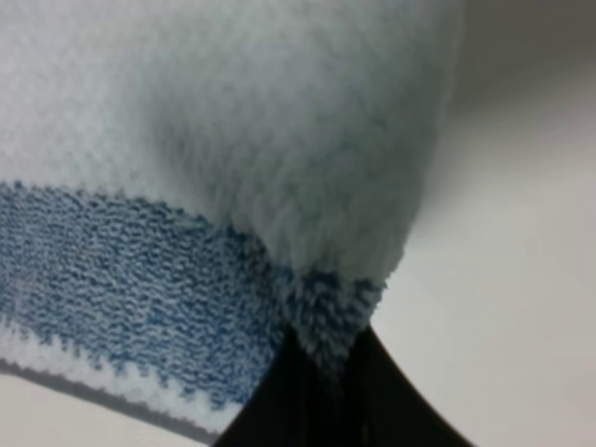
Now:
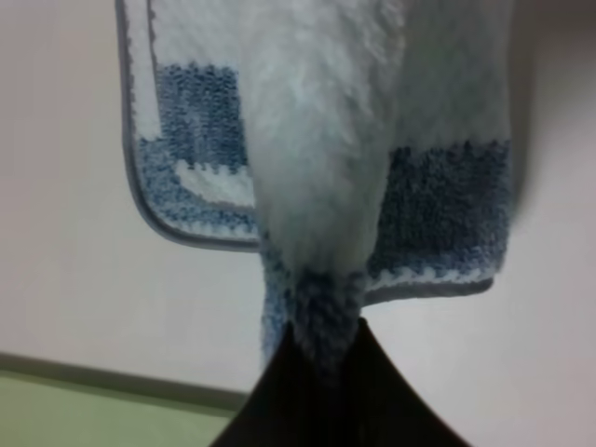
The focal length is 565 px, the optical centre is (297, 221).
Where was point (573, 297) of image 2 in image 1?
[456, 390]
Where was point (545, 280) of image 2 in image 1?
[423, 377]
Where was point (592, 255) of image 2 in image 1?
[466, 342]
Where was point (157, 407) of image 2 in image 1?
out of view
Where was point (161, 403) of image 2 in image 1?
out of view
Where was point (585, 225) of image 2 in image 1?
[452, 312]
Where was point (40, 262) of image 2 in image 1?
out of view
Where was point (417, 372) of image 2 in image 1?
out of view
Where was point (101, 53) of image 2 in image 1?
out of view
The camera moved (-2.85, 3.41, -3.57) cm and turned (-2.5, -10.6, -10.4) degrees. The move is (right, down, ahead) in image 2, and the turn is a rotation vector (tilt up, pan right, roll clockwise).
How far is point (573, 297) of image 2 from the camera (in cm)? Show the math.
Match in image 1: (456, 390)
Lens distortion: small
Without the rotation = (456, 390) rotated by (2.5, 10.6, 10.4) degrees = (539, 411)
Shift in y = 411 - 297 = 114 px
Pixels from centre = 411 - 221 = 190 px
Depth = (focal length * move down - pixels from centre * move ahead) / shift = (565 * 3.41 - 190 * (-3.57)) / 114 = (1926.65 - (-678.3)) / 114 = 2604.95 / 114 = 22.9 cm
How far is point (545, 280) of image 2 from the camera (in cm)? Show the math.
Match in image 1: (423, 377)
Lens distortion: small
Without the rotation = (423, 377) rotated by (2.5, 10.6, 10.4) degrees = (506, 389)
Shift in y = 389 - 280 = 109 px
Pixels from centre = 389 - 221 = 168 px
Depth = (focal length * move down - pixels from centre * move ahead) / shift = (565 * 3.41 - 168 * (-3.57)) / 109 = (1926.65 - (-599.76)) / 109 = 2526.41 / 109 = 23.2 cm
